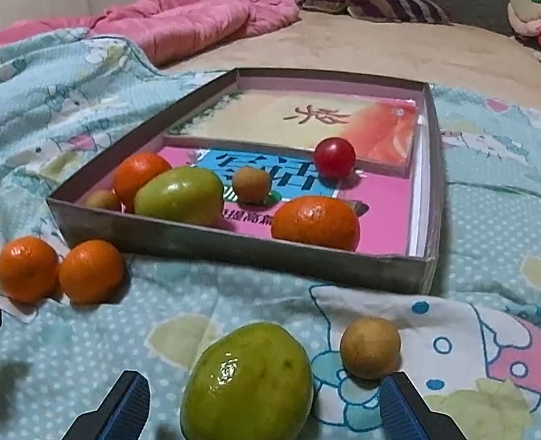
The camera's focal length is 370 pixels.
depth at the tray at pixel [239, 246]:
0.16 metres
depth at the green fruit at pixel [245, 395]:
0.10 metres
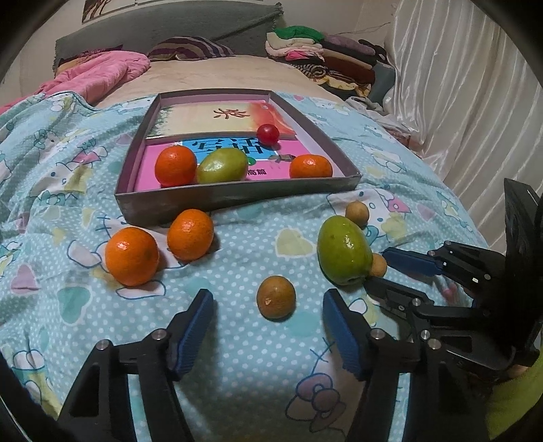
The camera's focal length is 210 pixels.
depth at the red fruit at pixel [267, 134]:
0.23 metres
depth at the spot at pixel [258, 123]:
0.27 metres
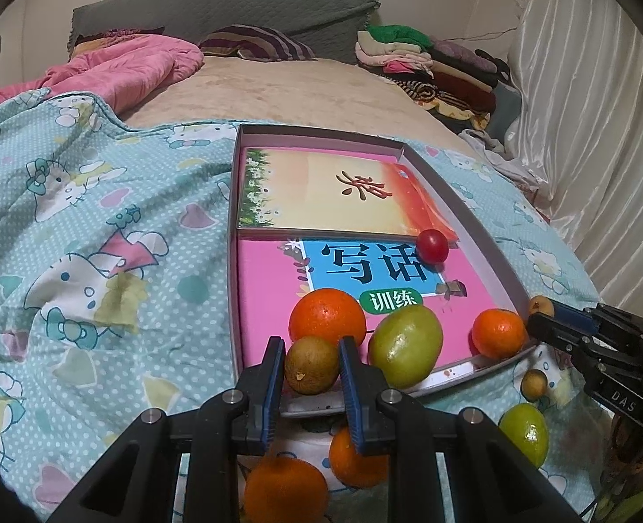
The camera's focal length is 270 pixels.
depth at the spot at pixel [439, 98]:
1.27 metres
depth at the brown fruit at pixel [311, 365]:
0.10 metres
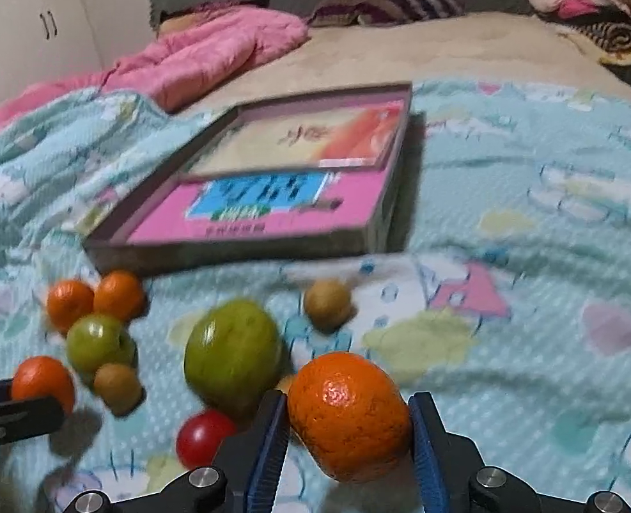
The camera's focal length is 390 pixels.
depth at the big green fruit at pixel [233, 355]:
0.16 metres
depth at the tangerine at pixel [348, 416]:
0.10 metres
